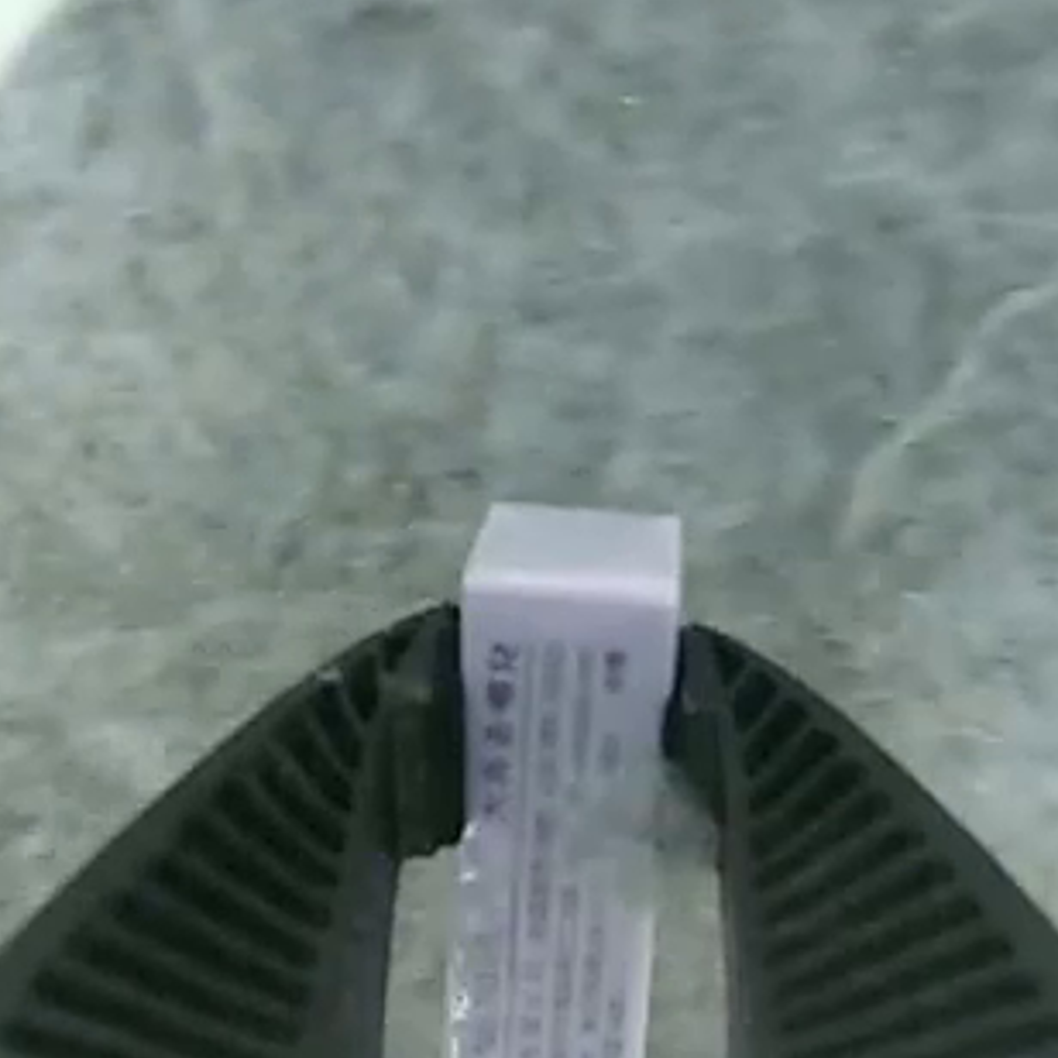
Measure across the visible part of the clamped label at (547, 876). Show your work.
Physical span ≈ 1.7 cm
Opposite edges: (457, 872), (656, 881)
Apparent span = sqrt((656 - 457)^2 + (881 - 872)^2) = 199 px
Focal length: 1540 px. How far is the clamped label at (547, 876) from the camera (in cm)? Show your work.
Distance = focal length * physical span / apparent span = 1540 * 1.7 / 199 = 13.2 cm
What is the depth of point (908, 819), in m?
0.106
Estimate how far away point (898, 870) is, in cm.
10.2
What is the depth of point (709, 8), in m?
0.171
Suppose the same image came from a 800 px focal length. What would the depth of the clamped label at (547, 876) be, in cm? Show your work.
Distance = focal length * physical span / apparent span = 800 * 1.7 / 199 = 6.8 cm
